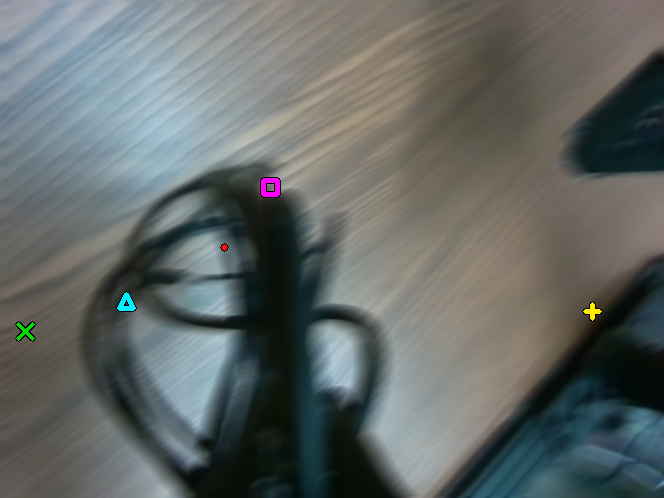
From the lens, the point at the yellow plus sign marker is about 49.5 centimetres away.
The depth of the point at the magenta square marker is 31.0 centimetres.
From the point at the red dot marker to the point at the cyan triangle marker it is 7.0 centimetres.
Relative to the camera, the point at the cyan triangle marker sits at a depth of 27.5 centimetres.
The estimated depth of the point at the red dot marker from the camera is 30.0 centimetres.
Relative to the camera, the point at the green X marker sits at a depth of 25.2 centimetres.
